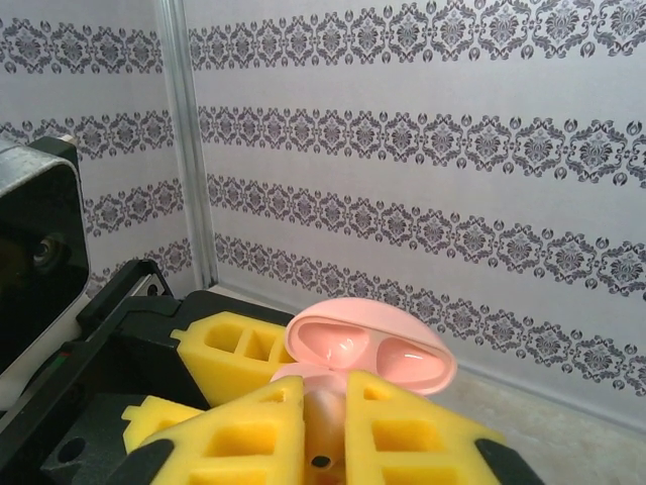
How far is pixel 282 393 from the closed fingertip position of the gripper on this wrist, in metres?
0.015

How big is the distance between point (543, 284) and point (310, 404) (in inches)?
21.19

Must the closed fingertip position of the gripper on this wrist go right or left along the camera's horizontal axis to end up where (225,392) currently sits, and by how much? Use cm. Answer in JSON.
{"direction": "left", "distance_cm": 3.0}

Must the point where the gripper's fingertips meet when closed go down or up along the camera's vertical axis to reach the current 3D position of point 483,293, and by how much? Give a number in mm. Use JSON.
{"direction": "down", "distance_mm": 34}

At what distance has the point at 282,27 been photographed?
62.7cm

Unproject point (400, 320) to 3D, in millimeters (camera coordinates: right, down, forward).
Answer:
(21, 20, 109)

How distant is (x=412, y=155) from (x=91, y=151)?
533 mm

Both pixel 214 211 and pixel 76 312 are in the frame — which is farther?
pixel 214 211

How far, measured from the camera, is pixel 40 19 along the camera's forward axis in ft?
1.875

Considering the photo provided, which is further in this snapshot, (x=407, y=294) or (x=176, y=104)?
(x=176, y=104)

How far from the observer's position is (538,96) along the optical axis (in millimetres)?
466

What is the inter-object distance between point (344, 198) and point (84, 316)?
1.835 ft

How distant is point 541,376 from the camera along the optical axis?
0.574m

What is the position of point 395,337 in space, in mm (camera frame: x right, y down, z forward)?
(20, 25, 108)

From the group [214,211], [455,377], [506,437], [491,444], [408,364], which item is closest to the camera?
[491,444]

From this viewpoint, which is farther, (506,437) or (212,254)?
(212,254)

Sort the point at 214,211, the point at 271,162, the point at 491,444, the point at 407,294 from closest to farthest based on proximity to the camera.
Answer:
the point at 491,444 < the point at 407,294 < the point at 271,162 < the point at 214,211

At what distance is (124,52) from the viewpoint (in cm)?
67.8

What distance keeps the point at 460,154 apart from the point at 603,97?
0.543 feet

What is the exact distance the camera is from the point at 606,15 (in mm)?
411

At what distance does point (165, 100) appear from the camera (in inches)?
29.94

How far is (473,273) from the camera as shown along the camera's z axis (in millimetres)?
583

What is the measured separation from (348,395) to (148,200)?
0.790 m

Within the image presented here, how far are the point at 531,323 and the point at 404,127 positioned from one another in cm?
33.2

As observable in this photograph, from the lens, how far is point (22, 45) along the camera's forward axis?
560 mm

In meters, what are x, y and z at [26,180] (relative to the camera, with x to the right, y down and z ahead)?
(-0.057, -0.013, 0.076)

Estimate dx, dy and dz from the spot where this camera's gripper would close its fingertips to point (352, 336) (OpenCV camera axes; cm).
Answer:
(0.8, -1.0, 1.7)
